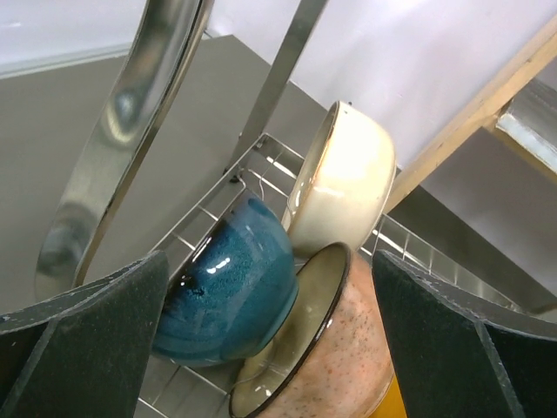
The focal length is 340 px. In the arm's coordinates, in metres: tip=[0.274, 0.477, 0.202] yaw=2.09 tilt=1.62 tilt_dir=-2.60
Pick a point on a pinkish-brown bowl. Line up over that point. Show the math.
Pinkish-brown bowl: pixel (325, 366)
Spot straight below the gripper: (235, 306)
Gap right in the image ≈ 0.046 m
Gap up in the image ≈ -0.029 m
Image right, in the arm's axes = (cos(yaw), sin(yaw)) = (cos(2.09), sin(2.09)) = (-0.496, 0.868)
Image up, in the arm's axes = (-sin(yaw), cos(yaw)) = (-0.868, -0.496)
Move = gap right × image right + gap up × image up = 0.046 × (-0.496, 0.868) + (-0.029) × (-0.868, -0.496) = (0.002, 0.054) m
Target = tip + move = (0.274, 0.477) + (0.002, 0.054) = (0.276, 0.531) m
Length of the move = √(0.002² + 0.054²) = 0.054 m
Already lined up (within 0.02 m)? 0.054 ≥ 0.02, so no
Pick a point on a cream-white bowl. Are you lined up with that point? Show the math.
Cream-white bowl: pixel (339, 195)
Spot straight below the gripper: (235, 306)
Gap right in the image ≈ 0.062 m
Gap up in the image ≈ 0.086 m
Image right, in the arm's axes = (cos(yaw), sin(yaw)) = (cos(2.09), sin(2.09)) = (-0.496, 0.868)
Image up, in the arm's axes = (-sin(yaw), cos(yaw)) = (-0.868, -0.496)
Move = gap right × image right + gap up × image up = 0.062 × (-0.496, 0.868) + 0.086 × (-0.868, -0.496) = (-0.105, 0.011) m
Target = tip + move = (0.274, 0.477) + (-0.105, 0.011) = (0.169, 0.488) m
Length of the move = √((-0.105)² + 0.011²) = 0.106 m
Lined up (within 0.02 m)? 0.106 ≥ 0.02, so no
